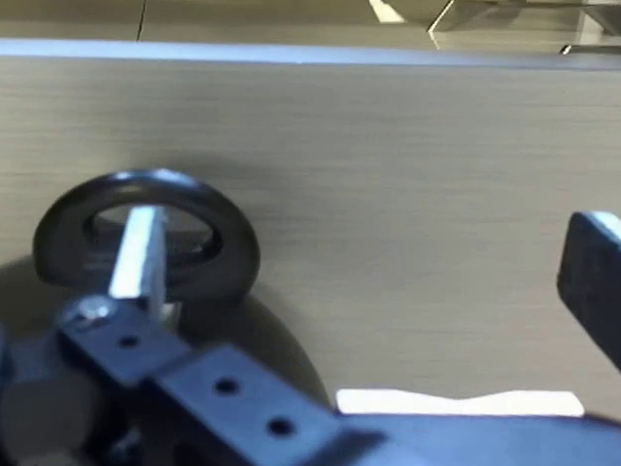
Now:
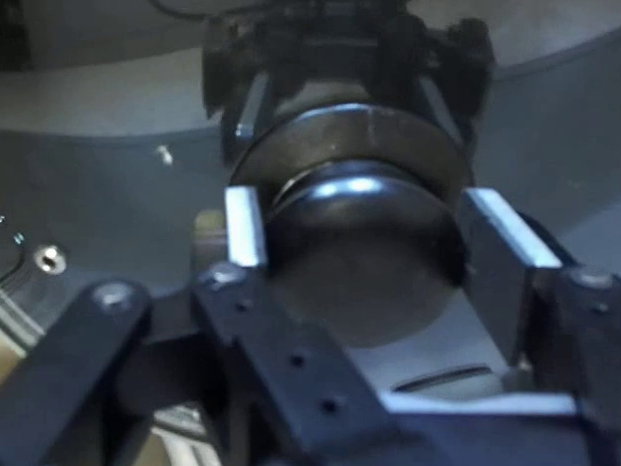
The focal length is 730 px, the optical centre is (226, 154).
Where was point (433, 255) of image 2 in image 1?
moved
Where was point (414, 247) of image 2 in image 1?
out of view
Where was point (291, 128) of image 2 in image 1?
out of view
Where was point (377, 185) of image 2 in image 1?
out of view
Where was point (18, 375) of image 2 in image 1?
on the gripper
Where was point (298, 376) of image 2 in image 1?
on the gripper
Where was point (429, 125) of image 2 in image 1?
out of view
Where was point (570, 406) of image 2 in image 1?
on the gripper
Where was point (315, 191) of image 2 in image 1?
out of view
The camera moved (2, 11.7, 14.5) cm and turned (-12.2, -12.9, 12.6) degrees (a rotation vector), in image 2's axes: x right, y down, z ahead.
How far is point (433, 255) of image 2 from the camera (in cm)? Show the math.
Match in image 1: it moved, so can't triangulate
Estimated depth ≈ 15.8 cm
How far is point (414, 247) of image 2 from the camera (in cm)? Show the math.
Match in image 1: out of view, so can't triangulate
Estimated depth ≈ 15.6 cm
